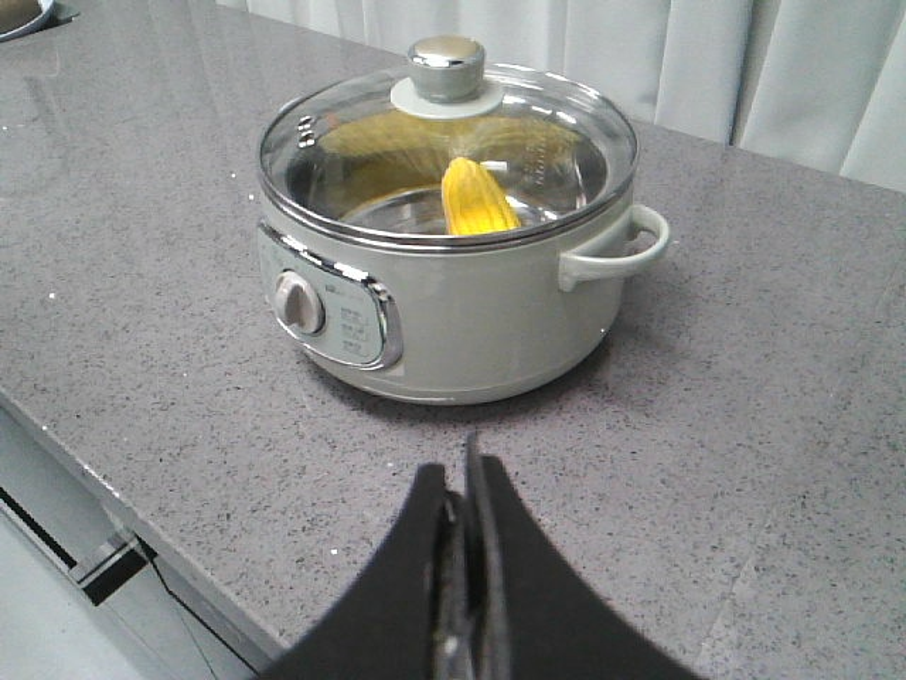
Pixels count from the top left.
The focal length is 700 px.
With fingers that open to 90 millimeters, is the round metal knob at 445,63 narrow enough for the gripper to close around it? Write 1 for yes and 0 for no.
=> 1
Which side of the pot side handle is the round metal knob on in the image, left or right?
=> Left.
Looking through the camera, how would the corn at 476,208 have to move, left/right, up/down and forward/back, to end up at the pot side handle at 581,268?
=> Right 52 millimeters, then down 47 millimeters, then back 92 millimeters.
